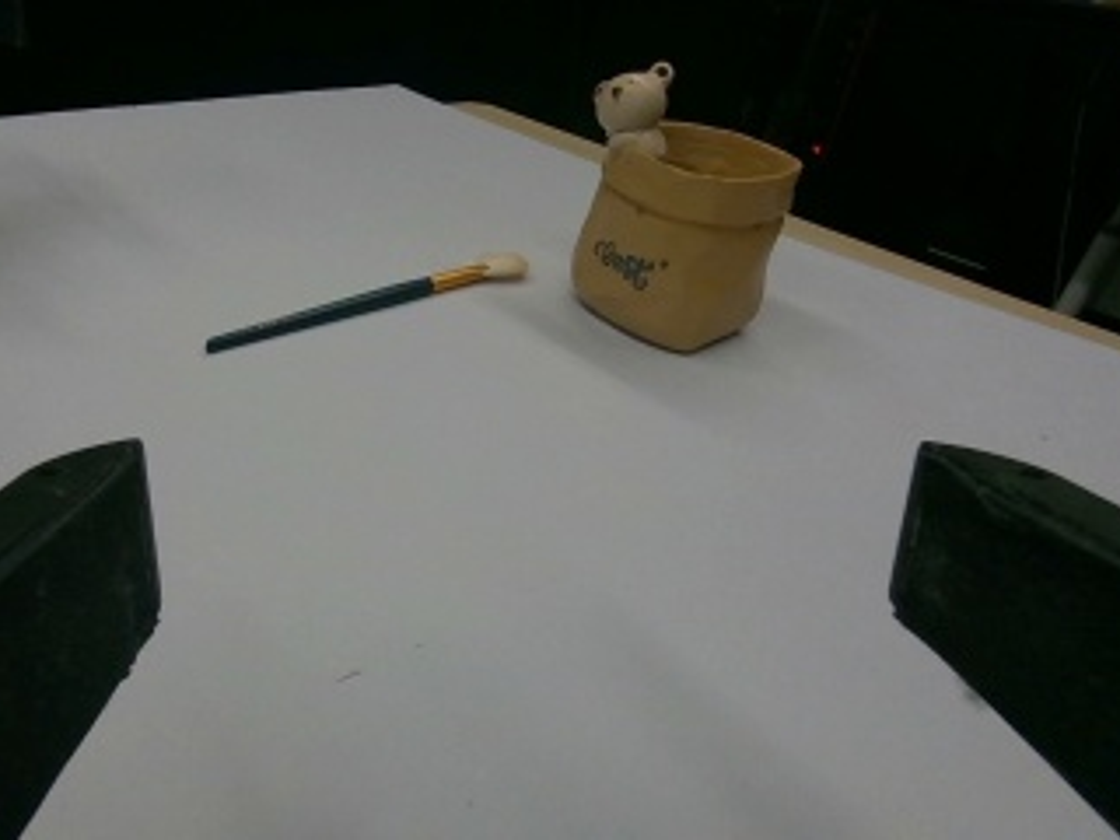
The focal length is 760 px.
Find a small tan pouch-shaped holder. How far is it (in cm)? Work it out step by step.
Pixel: (684, 225)
Opposite edges: (593, 204), (766, 262)
Size in the image = sqrt((766 - 593)^2 + (262 - 204)^2) = 182 px
Physical size: about 7.5 cm
Distance = focal length * physical size / size in the image = 760 * 7.5 / 182 = 31.3 cm
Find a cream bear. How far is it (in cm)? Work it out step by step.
Pixel: (631, 96)
Opposite edges: (595, 100), (664, 110)
Size in the image = sqrt((664 - 595)^2 + (110 - 100)^2) = 70 px
Physical size: about 2.8 cm
Distance = focal length * physical size / size in the image = 760 * 2.8 / 70 = 30.4 cm
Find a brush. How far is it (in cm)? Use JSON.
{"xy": [502, 267], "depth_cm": 37.1}
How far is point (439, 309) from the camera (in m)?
0.34
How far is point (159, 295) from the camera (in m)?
0.34
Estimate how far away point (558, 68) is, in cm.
157.4
